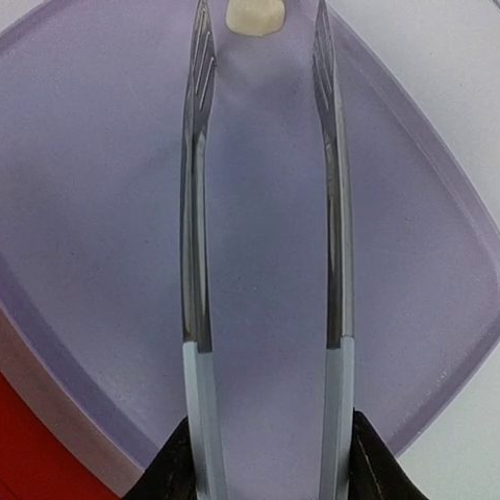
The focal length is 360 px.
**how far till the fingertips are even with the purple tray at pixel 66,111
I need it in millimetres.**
Estimated 101 mm.

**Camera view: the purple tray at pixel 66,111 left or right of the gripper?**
Left!

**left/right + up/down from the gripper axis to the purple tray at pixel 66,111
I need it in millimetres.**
Shift 98 mm to the left and 84 mm up.

